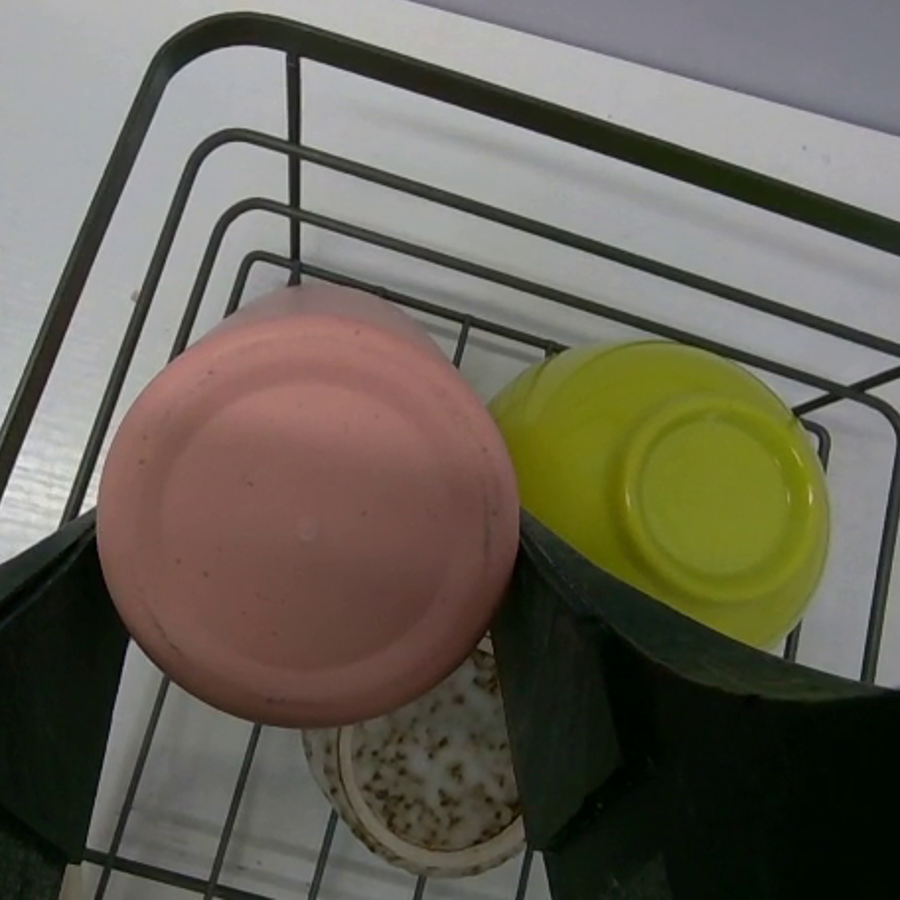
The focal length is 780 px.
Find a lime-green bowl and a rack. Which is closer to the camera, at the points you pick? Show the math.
Lime-green bowl: at (660, 456), depth ≈ 20.0 cm
Rack: at (304, 46), depth ≈ 16.8 cm
Compare the depths: 16.8 < 20.0
Answer: rack
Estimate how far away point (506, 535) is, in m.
0.112
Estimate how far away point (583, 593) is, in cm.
9.5
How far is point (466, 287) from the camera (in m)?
0.288
